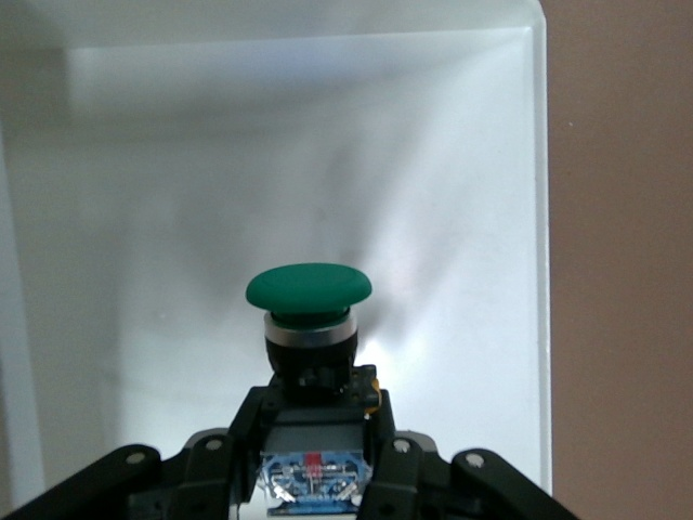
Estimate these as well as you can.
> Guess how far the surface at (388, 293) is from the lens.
approximately 21.6 centimeters
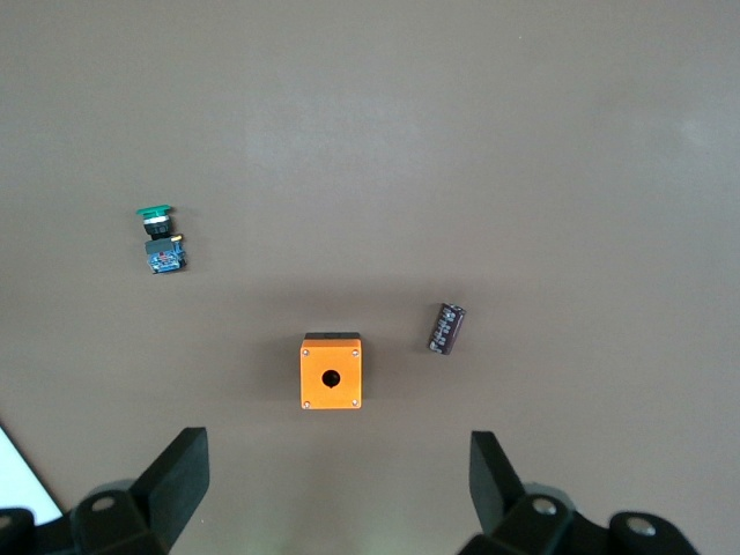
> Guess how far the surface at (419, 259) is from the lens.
approximately 57.8 centimeters
